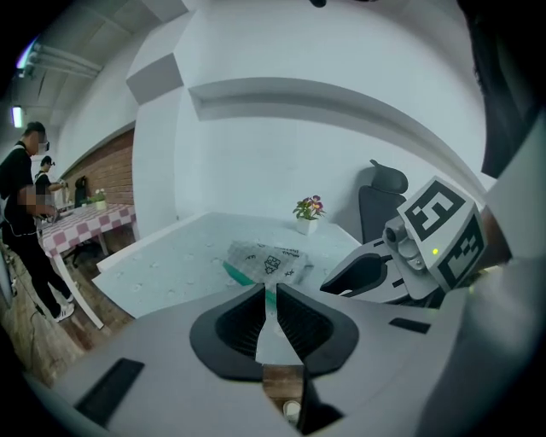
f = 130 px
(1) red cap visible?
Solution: no
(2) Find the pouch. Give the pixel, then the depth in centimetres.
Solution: (269,260), 20.7 cm
